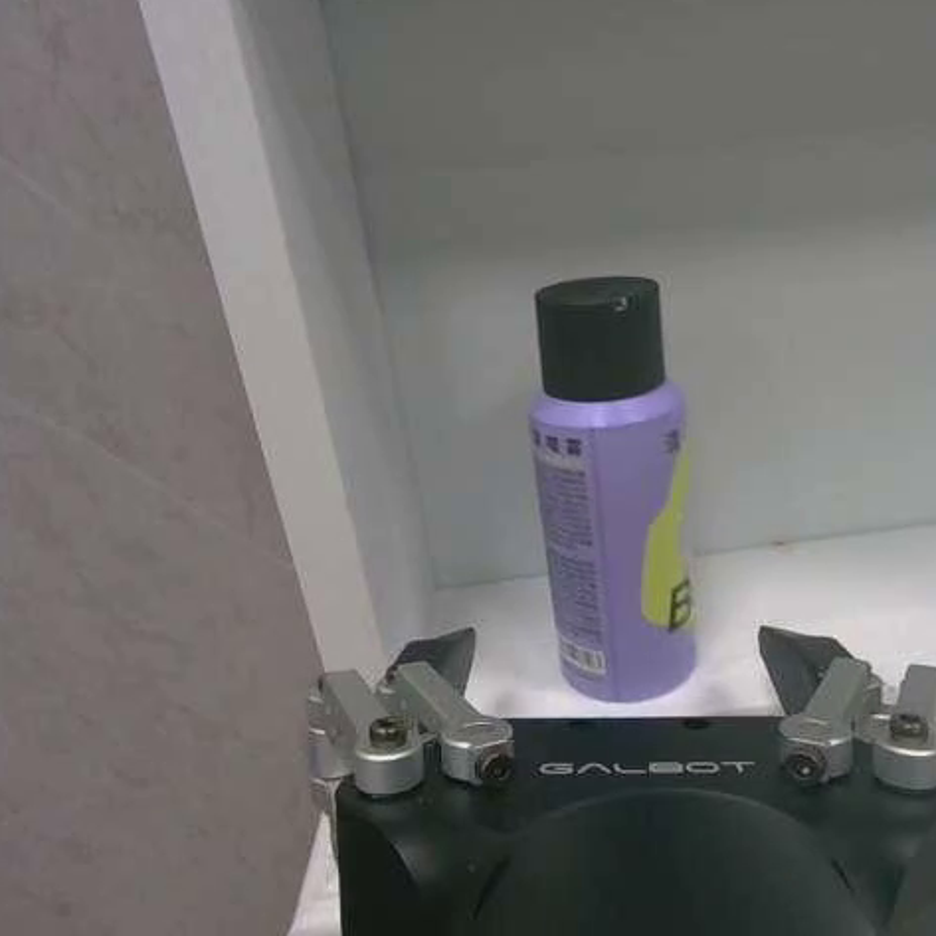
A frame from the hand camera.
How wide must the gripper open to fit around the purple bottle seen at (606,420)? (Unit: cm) 4.2 cm wide.
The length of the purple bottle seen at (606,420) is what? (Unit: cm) Looks like 12.3 cm.
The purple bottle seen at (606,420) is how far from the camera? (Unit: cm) 20.5 cm.
